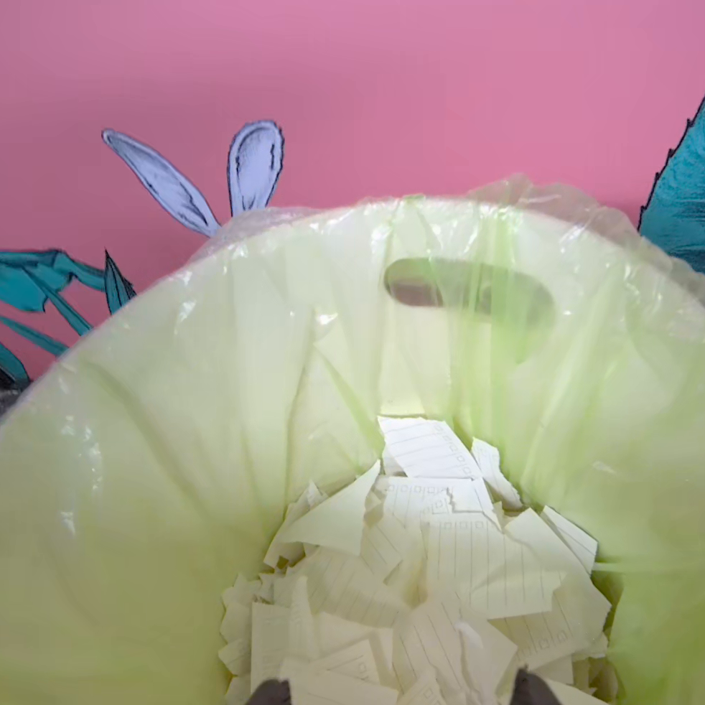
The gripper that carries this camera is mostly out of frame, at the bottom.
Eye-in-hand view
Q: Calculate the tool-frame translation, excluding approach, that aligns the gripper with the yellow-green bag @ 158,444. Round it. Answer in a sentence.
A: Go 5 in to the left and 1 in down.
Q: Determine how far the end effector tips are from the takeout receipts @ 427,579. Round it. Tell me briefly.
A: Looks like 8 in.
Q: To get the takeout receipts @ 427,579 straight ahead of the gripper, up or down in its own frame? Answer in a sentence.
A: In the gripper frame, pointing straight at the takeout receipts @ 427,579 requires the gripper to move down.
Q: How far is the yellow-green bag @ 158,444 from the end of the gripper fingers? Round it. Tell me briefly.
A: 8 in in a straight line.
